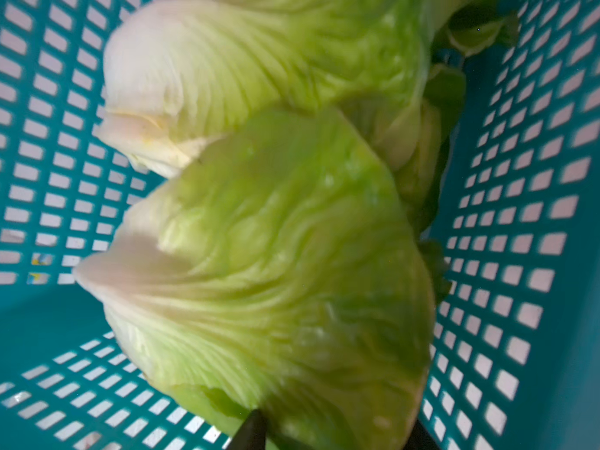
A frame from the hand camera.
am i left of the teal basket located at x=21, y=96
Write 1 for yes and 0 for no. 0
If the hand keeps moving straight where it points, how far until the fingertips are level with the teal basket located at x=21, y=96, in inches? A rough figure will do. 4
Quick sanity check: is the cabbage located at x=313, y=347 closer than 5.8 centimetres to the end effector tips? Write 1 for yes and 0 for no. 1
